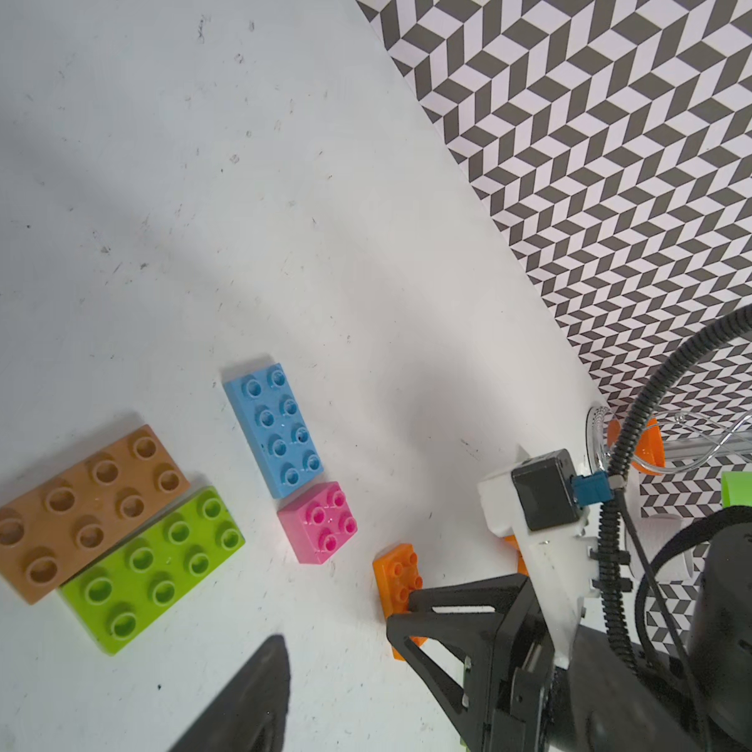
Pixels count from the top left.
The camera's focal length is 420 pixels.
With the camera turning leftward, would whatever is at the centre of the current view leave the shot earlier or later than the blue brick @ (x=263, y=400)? Earlier.
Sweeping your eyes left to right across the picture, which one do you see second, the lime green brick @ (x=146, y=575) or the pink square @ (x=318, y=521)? The pink square.
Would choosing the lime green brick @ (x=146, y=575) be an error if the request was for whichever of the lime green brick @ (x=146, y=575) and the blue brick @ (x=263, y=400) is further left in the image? No.
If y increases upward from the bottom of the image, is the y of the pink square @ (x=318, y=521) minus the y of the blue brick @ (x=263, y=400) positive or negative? Negative.
